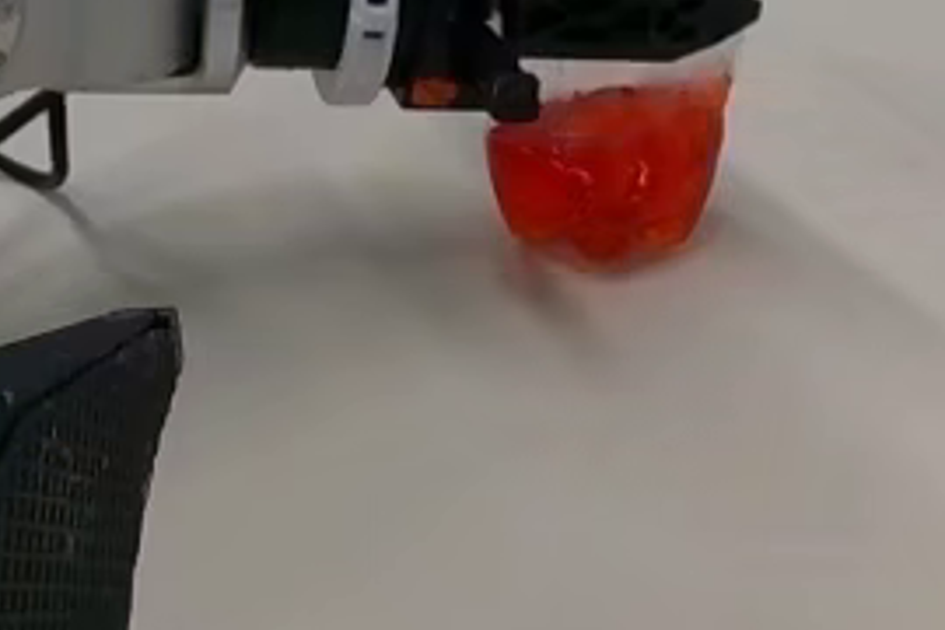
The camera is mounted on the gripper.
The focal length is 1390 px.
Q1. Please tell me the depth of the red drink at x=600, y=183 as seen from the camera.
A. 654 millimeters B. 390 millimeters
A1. B

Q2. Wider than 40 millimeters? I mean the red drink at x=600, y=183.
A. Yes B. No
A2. A

